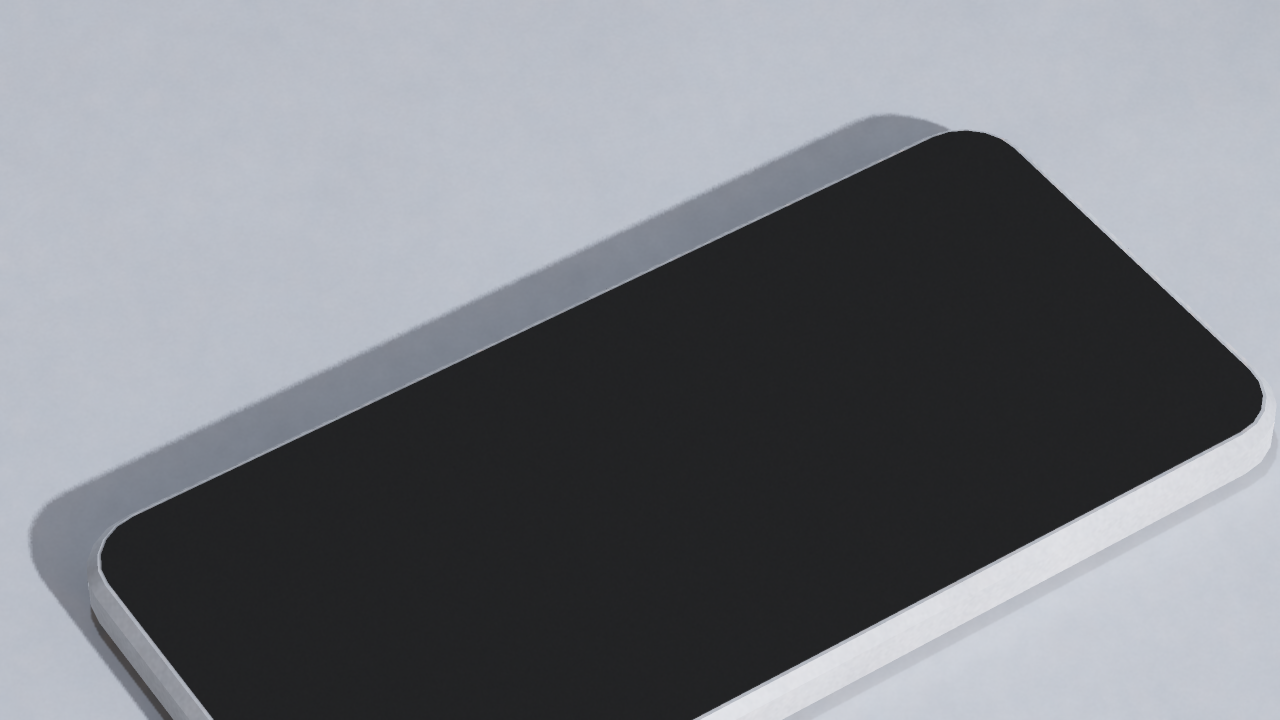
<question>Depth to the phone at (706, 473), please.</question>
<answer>~57.1 centimetres.</answer>
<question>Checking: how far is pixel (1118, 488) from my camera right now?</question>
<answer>~56.9 centimetres.</answer>
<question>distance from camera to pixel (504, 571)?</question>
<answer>~55.9 centimetres.</answer>
